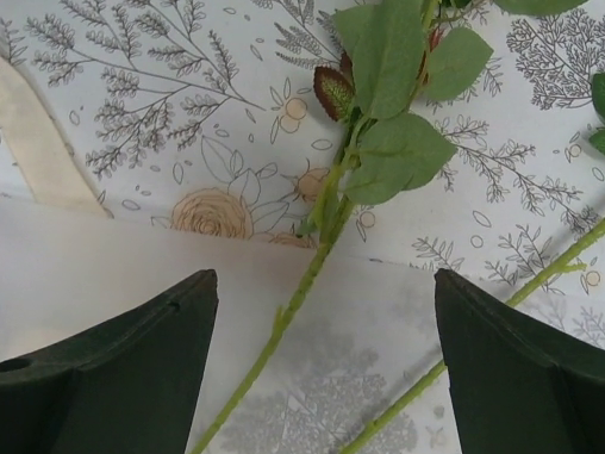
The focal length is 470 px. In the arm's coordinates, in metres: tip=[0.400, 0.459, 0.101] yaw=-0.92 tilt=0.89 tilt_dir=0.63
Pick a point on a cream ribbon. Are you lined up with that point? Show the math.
Cream ribbon: at (51, 175)
Going straight down, the gripper lands at: (324, 263)
Error right in the image ≈ -0.128 m
Error up in the image ≈ 0.042 m
Image right, in the arm's axes = (cos(yaw), sin(yaw)) = (cos(-0.92), sin(-0.92)) = (0.606, -0.796)
Image up, in the arm's axes = (-sin(yaw), cos(yaw)) = (0.796, 0.606)
Move = error right * image right + error up * image up = -0.128 * (0.606, -0.796) + 0.042 * (0.796, 0.606) = (-0.044, 0.127) m
New position = tip + move = (0.400, 0.459) + (-0.044, 0.127) = (0.356, 0.586) m
Length of the move = sqrt((-0.044)^2 + 0.127^2) = 0.134 m
Lined up (within 0.02 m)? 0.134 >= 0.02, so no
